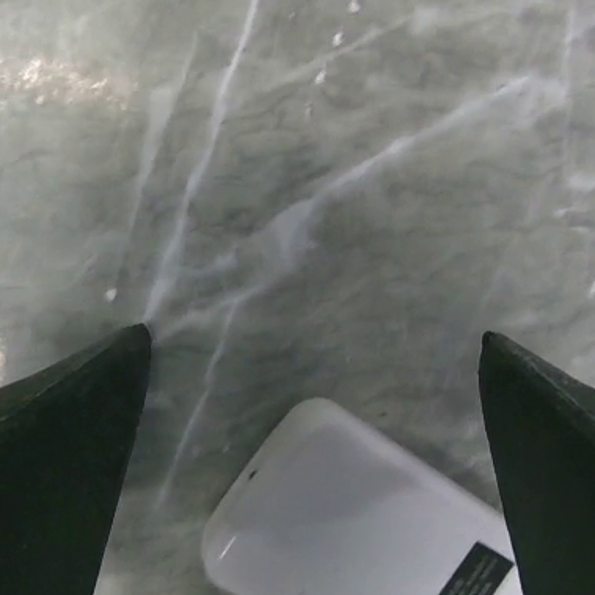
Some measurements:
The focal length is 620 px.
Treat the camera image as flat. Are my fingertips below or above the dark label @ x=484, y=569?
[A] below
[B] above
B
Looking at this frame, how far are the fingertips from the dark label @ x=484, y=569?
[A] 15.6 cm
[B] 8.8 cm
B
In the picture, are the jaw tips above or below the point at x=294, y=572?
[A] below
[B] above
B
